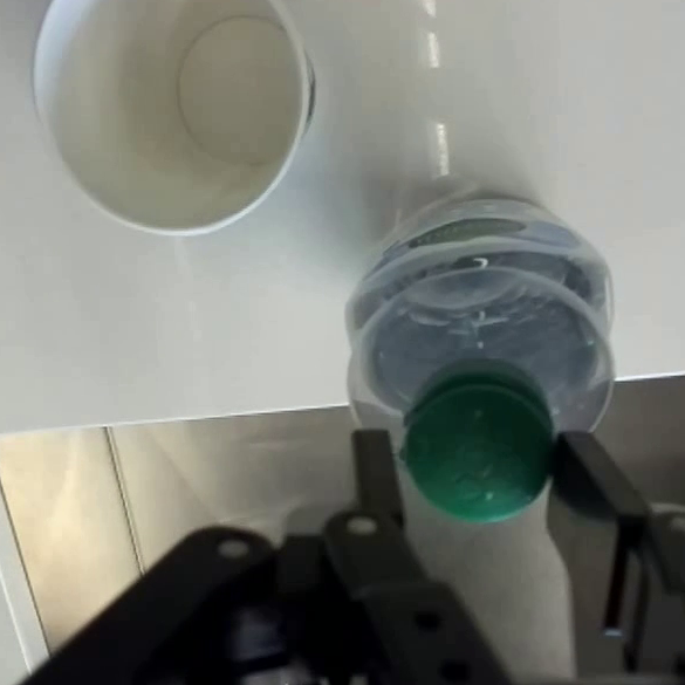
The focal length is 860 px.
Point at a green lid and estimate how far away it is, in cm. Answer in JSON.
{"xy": [479, 452], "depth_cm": 17.6}
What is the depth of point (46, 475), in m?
0.56
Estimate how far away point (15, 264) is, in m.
0.42
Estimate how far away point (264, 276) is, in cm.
39.9
